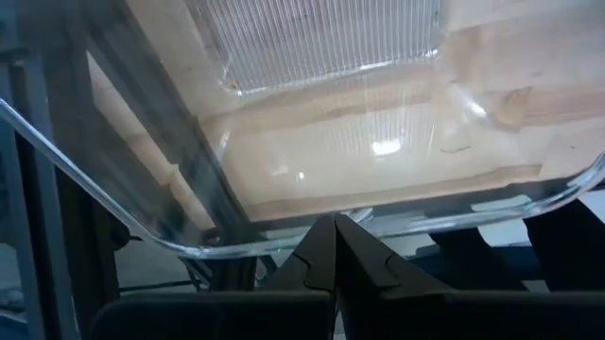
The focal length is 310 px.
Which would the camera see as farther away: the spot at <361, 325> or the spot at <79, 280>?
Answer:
spot at <79, 280>
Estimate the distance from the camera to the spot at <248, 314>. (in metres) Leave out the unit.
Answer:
0.035
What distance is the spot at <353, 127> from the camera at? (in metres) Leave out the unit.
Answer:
0.207
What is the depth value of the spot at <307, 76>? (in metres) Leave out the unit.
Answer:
0.180
